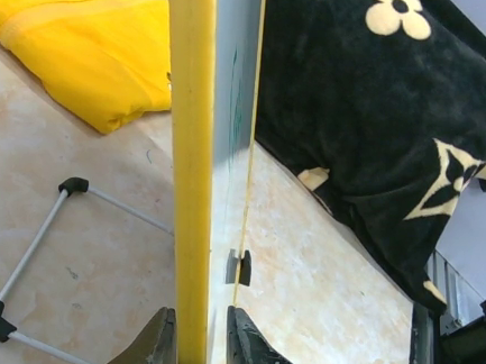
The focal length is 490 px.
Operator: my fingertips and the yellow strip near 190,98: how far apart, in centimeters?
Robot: 8.1
